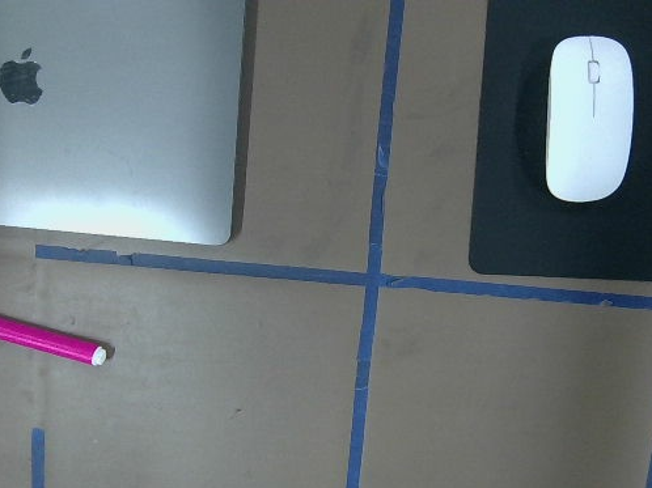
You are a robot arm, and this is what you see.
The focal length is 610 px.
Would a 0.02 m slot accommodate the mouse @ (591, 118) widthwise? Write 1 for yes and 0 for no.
0
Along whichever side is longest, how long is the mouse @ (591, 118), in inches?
~4.5 in
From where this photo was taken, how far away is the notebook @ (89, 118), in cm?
~43.1 cm
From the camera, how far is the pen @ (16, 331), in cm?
~44.9 cm
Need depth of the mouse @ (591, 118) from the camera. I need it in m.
~0.418 m
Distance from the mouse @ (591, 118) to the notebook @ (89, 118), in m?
~0.350 m
